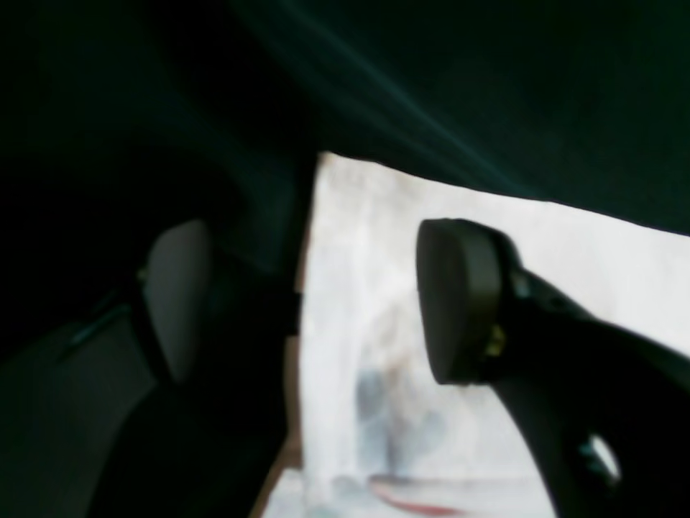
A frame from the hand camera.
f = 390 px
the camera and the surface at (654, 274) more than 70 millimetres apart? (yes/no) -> yes
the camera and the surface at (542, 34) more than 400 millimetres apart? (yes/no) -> no
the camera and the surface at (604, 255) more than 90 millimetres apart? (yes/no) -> yes
